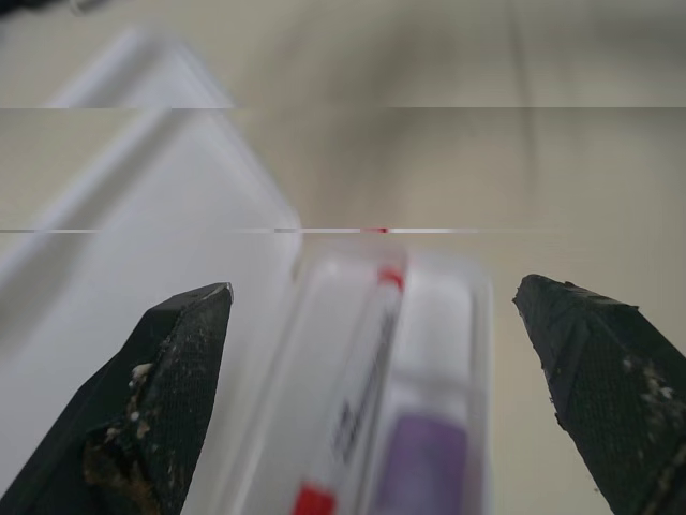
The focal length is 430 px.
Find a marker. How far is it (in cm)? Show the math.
Position in the image: (358, 383)
Endpoints: (334, 388), (372, 401)
Span in the image = √((372 - 334)² + (401 - 388)²) = 40 px
True span ≈ 1.6 cm
Distance from the camera = focal length · true span / span in the image = 430 · 1.6 / 40 = 17.2 cm
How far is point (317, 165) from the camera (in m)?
0.270
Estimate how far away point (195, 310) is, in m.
0.081
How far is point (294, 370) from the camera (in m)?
0.183
